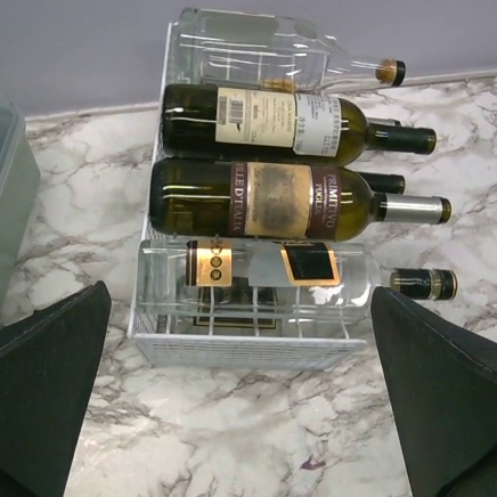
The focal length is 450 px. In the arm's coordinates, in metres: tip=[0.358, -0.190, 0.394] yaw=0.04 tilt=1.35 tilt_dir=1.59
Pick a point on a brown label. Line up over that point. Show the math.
Brown label: at (326, 178)
Going straight down, the gripper lands at: (219, 416)
Error right in the image ~ 0.088 m
Error up in the image ~ 0.187 m
Image right, in the arm's axes = (cos(yaw), sin(yaw)) = (cos(0.04), sin(0.04)) = (0.999, 0.040)
Image up, in the arm's axes = (-sin(yaw), cos(yaw)) = (-0.040, 0.999)
Move = error right * image right + error up * image up = 0.088 * (0.999, 0.040) + 0.187 * (-0.040, 0.999) = (0.080, 0.190) m
Target = tip + move = (0.358, -0.190) + (0.080, 0.190) = (0.438, 0.000) m
Length of the move = sqrt(0.080**2 + 0.190**2) = 0.206 m
Already lined up (within 0.02 m)? 0.206 >= 0.02, so no
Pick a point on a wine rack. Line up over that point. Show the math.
Wine rack: at (306, 345)
Going straight down, the gripper lands at: (219, 416)
Error right in the image ~ 0.070 m
Error up in the image ~ 0.044 m
Image right, in the arm's axes = (cos(yaw), sin(yaw)) = (cos(0.04), sin(0.04)) = (0.999, 0.040)
Image up, in the arm's axes = (-sin(yaw), cos(yaw)) = (-0.040, 0.999)
Move = error right * image right + error up * image up = 0.070 * (0.999, 0.040) + 0.044 * (-0.040, 0.999) = (0.068, 0.047) m
Target = tip + move = (0.358, -0.190) + (0.068, 0.047) = (0.426, -0.143) m
Length of the move = sqrt(0.068**2 + 0.047**2) = 0.083 m
Already lined up (within 0.02 m)? 0.083 >= 0.02, so no
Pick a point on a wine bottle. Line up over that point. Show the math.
Wine bottle: at (200, 200)
Going straight down, the gripper lands at: (219, 416)
Error right in the image ~ -0.026 m
Error up in the image ~ 0.163 m
Image right, in the arm's axes = (cos(yaw), sin(yaw)) = (cos(0.04), sin(0.04)) = (0.999, 0.040)
Image up, in the arm's axes = (-sin(yaw), cos(yaw)) = (-0.040, 0.999)
Move = error right * image right + error up * image up = -0.026 * (0.999, 0.040) + 0.163 * (-0.040, 0.999) = (-0.032, 0.162) m
Target = tip + move = (0.358, -0.190) + (-0.032, 0.162) = (0.326, -0.028) m
Length of the move = sqrt((-0.032)**2 + 0.162**2) = 0.165 m
Already lined up (within 0.02 m)? 0.165 >= 0.02, so no
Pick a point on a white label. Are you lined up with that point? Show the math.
White label: at (318, 112)
Going straight down, the gripper lands at: (219, 416)
Error right in the image ~ 0.085 m
Error up in the image ~ 0.266 m
Image right, in the arm's axes = (cos(yaw), sin(yaw)) = (cos(0.04), sin(0.04)) = (0.999, 0.040)
Image up, in the arm's axes = (-sin(yaw), cos(yaw)) = (-0.040, 0.999)
Move = error right * image right + error up * image up = 0.085 * (0.999, 0.040) + 0.266 * (-0.040, 0.999) = (0.074, 0.269) m
Target = tip + move = (0.358, -0.190) + (0.074, 0.269) = (0.432, 0.079) m
Length of the move = sqrt(0.074**2 + 0.269**2) = 0.279 m
Lined up (within 0.02 m)? 0.279 >= 0.02, so no
